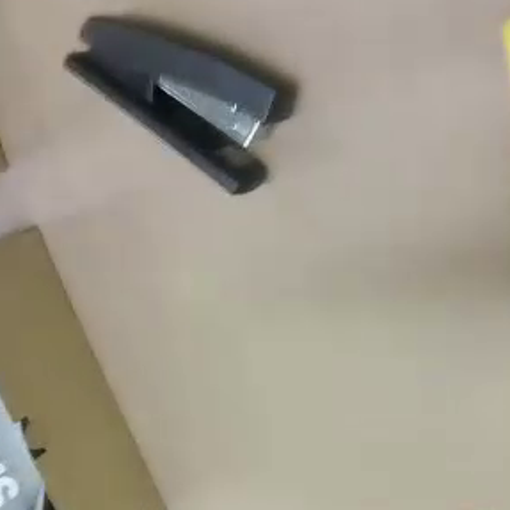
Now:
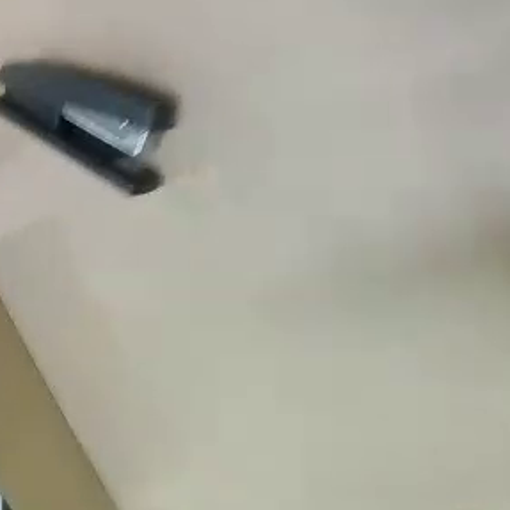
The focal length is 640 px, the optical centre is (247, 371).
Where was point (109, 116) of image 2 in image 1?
[214, 96]
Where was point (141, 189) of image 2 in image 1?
[244, 187]
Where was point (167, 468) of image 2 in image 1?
[232, 481]
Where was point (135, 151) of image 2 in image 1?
[245, 143]
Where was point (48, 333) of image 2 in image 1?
[113, 323]
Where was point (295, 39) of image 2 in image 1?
[449, 35]
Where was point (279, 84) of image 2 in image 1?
[423, 84]
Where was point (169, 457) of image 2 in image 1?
[235, 470]
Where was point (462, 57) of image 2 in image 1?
out of view
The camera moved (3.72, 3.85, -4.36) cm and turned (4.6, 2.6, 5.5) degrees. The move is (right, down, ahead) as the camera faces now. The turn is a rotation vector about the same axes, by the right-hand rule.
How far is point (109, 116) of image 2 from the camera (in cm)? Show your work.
Same point in image 1: (214, 96)
Lens distortion: too large to triangulate
Depth ≈ 32.9 cm
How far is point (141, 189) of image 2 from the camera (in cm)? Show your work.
Same point in image 1: (244, 187)
Lens distortion: too large to triangulate
Depth ≈ 34.5 cm
